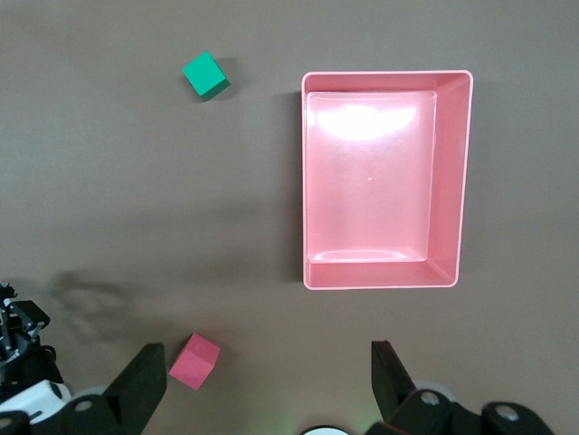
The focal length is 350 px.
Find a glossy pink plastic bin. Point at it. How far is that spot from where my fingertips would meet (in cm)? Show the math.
Where the fingertips would meet: pixel (268, 346), depth ≈ 16.4 cm
Glossy pink plastic bin: pixel (386, 133), depth ≈ 59.1 cm
Forward = object depth − fingertip depth = 59.1 − 16.4 = 42.7 cm
Right of the fingertips ≈ 17.2 cm
Down from the fingertips ≈ -20.4 cm
Total distance = √(forward² + right² + down²) = √(42.7² + 17.2² + (-20.4)²) = 50.4 cm
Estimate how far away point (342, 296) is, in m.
0.653
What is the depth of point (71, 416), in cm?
9.9
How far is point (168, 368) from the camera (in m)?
0.685
